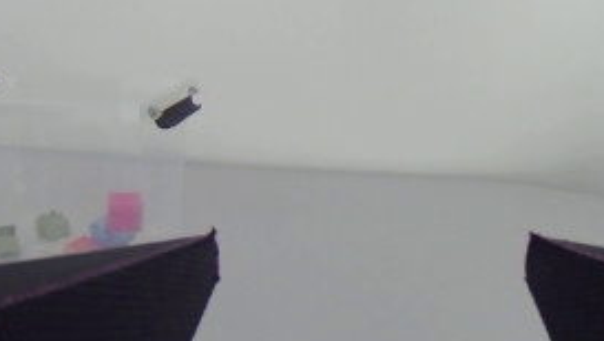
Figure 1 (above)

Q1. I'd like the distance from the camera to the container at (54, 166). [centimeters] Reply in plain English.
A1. The camera depth at the container at (54, 166) is 41.7 cm.

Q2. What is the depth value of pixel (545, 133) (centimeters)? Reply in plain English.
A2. From where the picture was taken, pixel (545, 133) is about 76.1 cm away.

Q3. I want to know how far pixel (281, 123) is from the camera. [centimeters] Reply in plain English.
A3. The picture puts pixel (281, 123) at a depth of 81.2 cm.

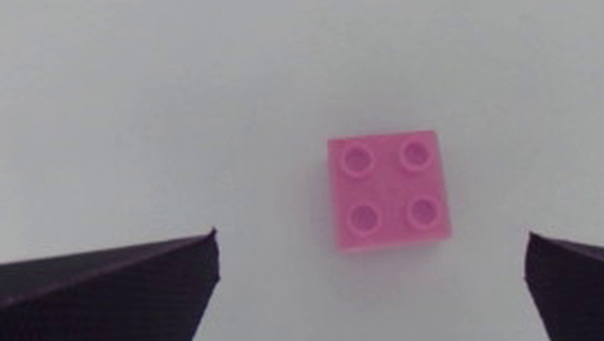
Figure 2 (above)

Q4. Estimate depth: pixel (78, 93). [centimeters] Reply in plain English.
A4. From the lens, pixel (78, 93) is about 17.2 cm away.

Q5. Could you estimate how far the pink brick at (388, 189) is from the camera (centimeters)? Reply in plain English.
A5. Relative to the camera, the pink brick at (388, 189) sits at a depth of 13.6 cm.

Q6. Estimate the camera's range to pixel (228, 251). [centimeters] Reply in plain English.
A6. From the lens, pixel (228, 251) is about 15.5 cm away.

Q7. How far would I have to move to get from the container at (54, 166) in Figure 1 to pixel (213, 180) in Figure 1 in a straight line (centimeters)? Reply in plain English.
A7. Straight-line distance, the container at (54, 166) in Figure 1 to pixel (213, 180) in Figure 1: 35.5 cm.

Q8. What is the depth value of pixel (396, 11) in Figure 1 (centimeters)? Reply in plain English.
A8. The distance from the camera to pixel (396, 11) in Figure 1 is 73.4 cm.

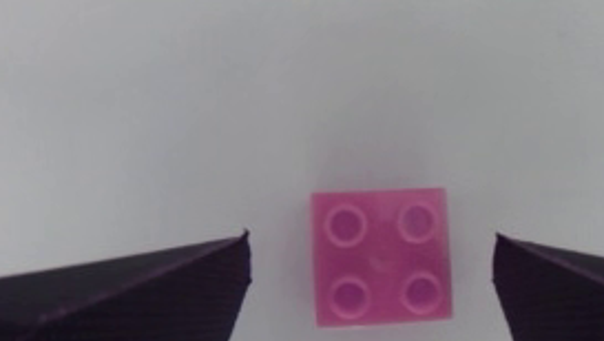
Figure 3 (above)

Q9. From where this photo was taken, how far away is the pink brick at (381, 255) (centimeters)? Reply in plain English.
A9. Looking through the camera, the pink brick at (381, 255) is about 11.1 cm away.

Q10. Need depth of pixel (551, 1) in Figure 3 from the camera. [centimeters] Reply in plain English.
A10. Seen from the camera, pixel (551, 1) in Figure 3 lies at a depth of 13.7 cm.

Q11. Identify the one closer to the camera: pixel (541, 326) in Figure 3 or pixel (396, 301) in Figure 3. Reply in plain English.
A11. Checking pixel (541, 326) in Figure 3 against pixel (396, 301) in Figure 3, the one with less depth is pixel (541, 326) in Figure 3.

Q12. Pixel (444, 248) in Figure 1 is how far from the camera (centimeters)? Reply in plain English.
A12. Pixel (444, 248) in Figure 1 has a depth from the camera of 54.7 cm.

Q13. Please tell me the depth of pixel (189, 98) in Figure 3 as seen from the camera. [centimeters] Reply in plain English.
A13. The camera depth at pixel (189, 98) in Figure 3 is 13.9 cm.

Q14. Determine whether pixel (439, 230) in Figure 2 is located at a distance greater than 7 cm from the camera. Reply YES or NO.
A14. YES

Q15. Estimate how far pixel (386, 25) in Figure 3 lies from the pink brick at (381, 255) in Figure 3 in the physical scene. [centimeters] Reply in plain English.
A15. The segment joining the pink brick at (381, 255) in Figure 3 and pixel (386, 25) in Figure 3 has a length of 6.7 cm.

